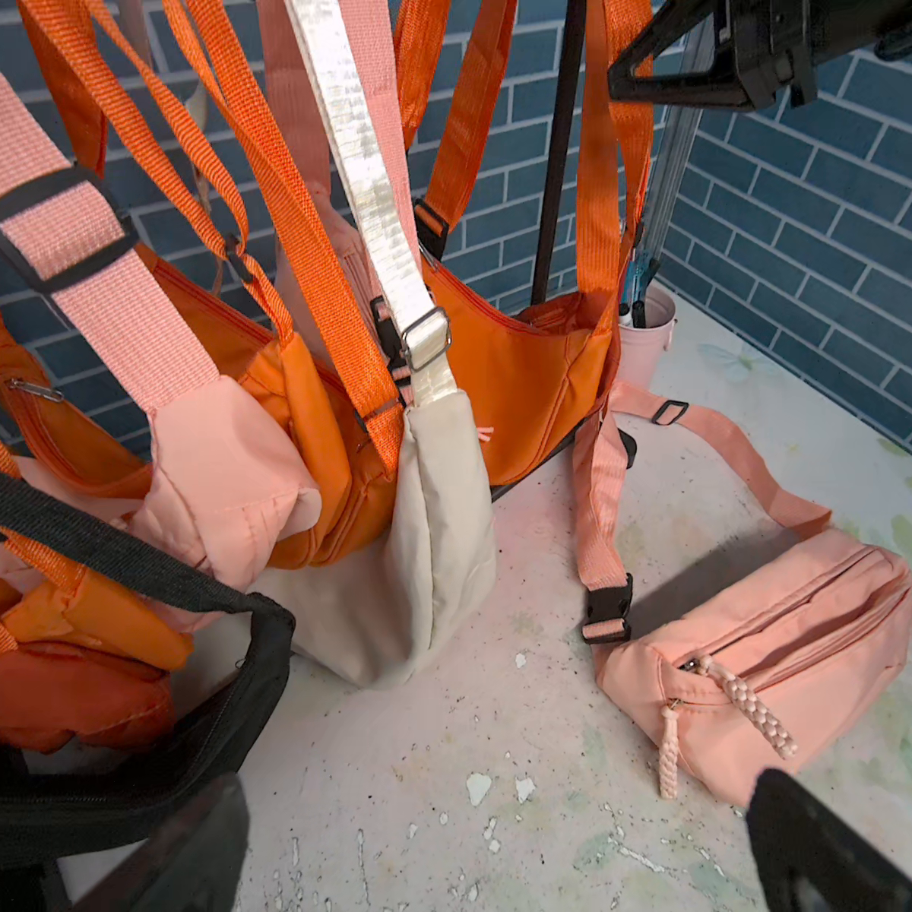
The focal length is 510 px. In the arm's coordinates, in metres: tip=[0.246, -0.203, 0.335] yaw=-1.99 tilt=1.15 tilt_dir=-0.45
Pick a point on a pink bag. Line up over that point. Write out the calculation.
Pink bag: pixel (745, 685)
Going straight down, the gripper lands at: (465, 891)
Offset right in the picture ≈ 0.186 m
Offset up in the picture ≈ 0.101 m
Picture right, in the arm's axes = (cos(yaw), sin(yaw)) = (cos(-1.99), sin(-1.99)) = (-0.407, -0.913)
Picture up, in the arm's axes = (-sin(yaw), cos(yaw)) = (0.913, -0.407)
Move = offset right × picture right + offset up × picture up = 0.186 × (-0.407, -0.913) + 0.101 × (0.913, -0.407) = (0.017, -0.211) m
Target = tip + move = (0.246, -0.203) + (0.017, -0.211) = (0.263, -0.414) m
Length of the move = √(0.017² + (-0.211)²) = 0.212 m
Lined up to begin with (within 0.02 m)? 0.212 ≥ 0.02, so no
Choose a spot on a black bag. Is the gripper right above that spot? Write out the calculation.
Black bag: pixel (36, 815)
Going straight down, the gripper lands at: (465, 891)
Offset right in the picture ≈ -0.209 m
Offset up in the picture ≈ 0.021 m
Picture right, in the arm's axes = (cos(yaw), sin(yaw)) = (cos(-1.99), sin(-1.99)) = (-0.407, -0.913)
Picture up, in the arm's axes = (-sin(yaw), cos(yaw)) = (0.913, -0.407)
Move = offset right × picture right + offset up × picture up = -0.209 × (-0.407, -0.913) + 0.021 × (0.913, -0.407) = (0.104, 0.182) m
Target = tip + move = (0.246, -0.203) + (0.104, 0.182) = (0.350, -0.021) m
Length of the move = √(0.104² + 0.182²) = 0.210 m
Lined up (within 0.02 m)? 0.210 ≥ 0.02, so no
